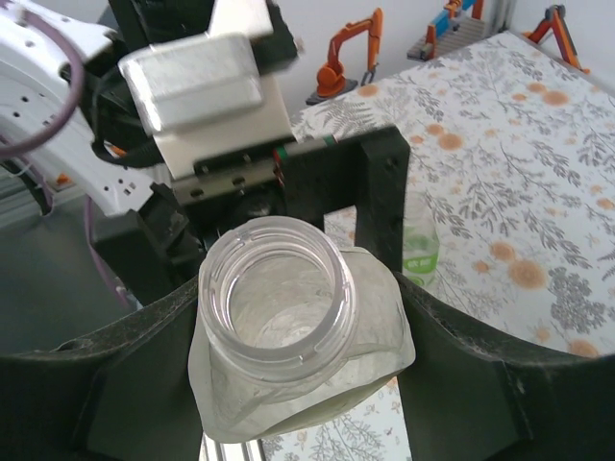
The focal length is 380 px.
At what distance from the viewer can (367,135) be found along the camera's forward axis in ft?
0.593

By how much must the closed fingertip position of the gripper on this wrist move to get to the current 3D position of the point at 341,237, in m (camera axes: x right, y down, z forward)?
(0.050, -0.006, 0.419)

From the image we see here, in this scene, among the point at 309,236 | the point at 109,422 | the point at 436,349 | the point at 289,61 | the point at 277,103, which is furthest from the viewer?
the point at 277,103

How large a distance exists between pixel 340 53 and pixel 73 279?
65.8cm

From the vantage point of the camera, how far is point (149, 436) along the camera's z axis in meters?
0.080

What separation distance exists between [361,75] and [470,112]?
10.77 inches

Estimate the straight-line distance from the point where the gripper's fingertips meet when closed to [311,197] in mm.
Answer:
55

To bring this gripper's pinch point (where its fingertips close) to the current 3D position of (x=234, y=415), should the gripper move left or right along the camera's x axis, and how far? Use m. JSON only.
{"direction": "left", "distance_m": 0.018}

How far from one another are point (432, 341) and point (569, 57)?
85.5 centimetres

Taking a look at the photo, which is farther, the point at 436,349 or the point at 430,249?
the point at 430,249

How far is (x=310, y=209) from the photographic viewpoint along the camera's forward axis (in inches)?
7.73

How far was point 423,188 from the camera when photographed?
1.938 feet

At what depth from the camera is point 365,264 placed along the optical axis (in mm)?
116

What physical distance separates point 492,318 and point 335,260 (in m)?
0.421

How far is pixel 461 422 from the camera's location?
2.95 inches

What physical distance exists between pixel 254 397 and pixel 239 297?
29 millimetres

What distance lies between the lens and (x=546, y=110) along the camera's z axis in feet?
2.087

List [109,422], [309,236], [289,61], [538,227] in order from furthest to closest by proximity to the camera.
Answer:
[538,227] → [289,61] → [309,236] → [109,422]

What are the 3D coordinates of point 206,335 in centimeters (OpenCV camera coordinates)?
(-3.0, 3.1, 10.8)

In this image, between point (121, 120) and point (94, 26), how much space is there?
111 millimetres

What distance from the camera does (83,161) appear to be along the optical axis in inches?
16.70

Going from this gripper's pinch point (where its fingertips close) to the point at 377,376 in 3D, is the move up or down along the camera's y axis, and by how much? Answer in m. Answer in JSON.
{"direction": "down", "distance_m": 0.020}

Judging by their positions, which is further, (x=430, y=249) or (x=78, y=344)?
(x=430, y=249)

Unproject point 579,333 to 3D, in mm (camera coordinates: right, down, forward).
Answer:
(308, 119, 427)

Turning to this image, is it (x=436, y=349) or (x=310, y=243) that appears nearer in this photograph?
(x=436, y=349)

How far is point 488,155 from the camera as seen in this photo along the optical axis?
60.4 centimetres

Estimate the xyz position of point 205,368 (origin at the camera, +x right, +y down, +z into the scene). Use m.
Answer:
(-0.028, 0.038, 0.103)
